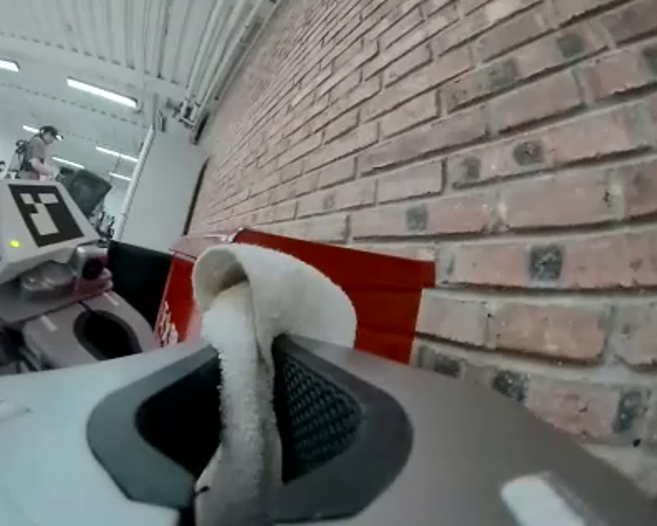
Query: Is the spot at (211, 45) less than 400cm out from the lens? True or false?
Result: True.
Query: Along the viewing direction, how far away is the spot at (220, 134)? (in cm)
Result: Approximately 178.4cm.
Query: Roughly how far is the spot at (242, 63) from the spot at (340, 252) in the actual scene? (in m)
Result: Approximately 2.654m.
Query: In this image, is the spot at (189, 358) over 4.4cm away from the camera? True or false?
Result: True.
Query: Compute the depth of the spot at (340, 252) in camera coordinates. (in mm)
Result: Approximately 170mm.
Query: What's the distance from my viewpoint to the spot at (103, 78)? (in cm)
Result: Approximately 204.3cm.
